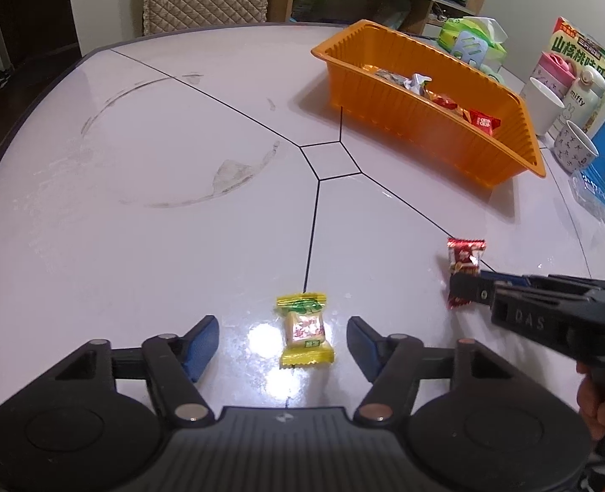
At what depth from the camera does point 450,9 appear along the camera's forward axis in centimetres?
101.7

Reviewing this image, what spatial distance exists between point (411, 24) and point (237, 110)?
119.4 centimetres

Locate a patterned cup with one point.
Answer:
(574,146)

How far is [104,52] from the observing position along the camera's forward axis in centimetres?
36.8

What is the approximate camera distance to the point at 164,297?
0.198m

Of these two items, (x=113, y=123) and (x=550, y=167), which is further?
(x=550, y=167)

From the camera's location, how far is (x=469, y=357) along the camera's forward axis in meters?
0.081

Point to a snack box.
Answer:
(584, 53)

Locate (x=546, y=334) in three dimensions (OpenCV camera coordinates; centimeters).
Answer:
(12.6, 4.5, 12.1)

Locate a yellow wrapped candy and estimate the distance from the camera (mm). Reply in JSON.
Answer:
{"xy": [304, 330], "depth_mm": 189}

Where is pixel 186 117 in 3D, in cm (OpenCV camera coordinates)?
(-12.0, -13.5, 29.5)

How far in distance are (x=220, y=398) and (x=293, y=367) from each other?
1.97 inches

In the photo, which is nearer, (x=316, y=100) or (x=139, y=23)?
(x=316, y=100)

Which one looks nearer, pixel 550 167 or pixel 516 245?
pixel 516 245

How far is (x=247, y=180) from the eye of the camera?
26.2cm

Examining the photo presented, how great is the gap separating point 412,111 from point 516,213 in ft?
0.568

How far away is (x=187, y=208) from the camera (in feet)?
0.779

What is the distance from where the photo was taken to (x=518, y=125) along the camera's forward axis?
328 mm

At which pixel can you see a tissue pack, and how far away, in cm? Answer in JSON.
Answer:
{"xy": [475, 37], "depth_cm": 42.4}

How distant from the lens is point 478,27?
497 millimetres

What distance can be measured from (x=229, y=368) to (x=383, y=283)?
12.7cm
